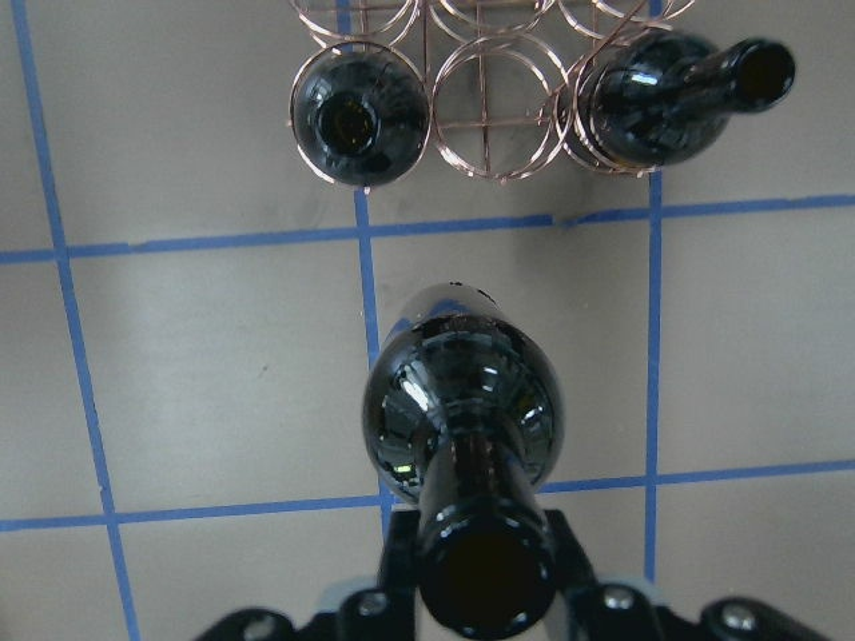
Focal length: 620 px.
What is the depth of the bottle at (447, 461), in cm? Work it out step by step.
True span ~ 6.1 cm
Opposite edges: (373, 461), (553, 461)
Span in the image = 553 - 373 = 180 px
Distance = focal length * true span / span in the image = 620 * 6.1 / 180 = 21.0 cm
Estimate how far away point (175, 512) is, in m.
0.55
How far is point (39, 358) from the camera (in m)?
0.52
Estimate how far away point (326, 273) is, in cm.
50.7
